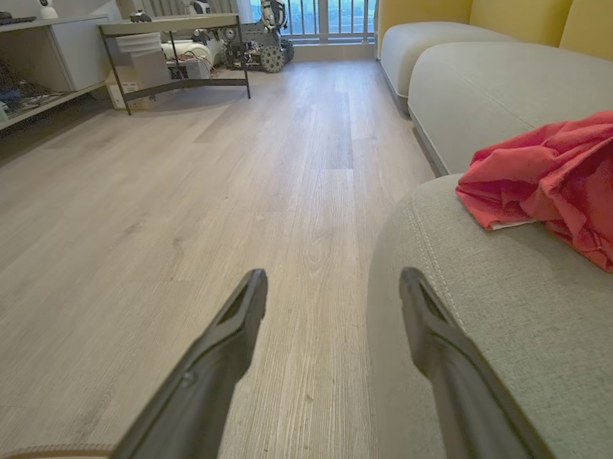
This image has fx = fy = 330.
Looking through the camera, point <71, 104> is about 2.32 metres away.
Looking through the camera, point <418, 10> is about 2.29 metres away.
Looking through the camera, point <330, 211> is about 1.00 metres away.
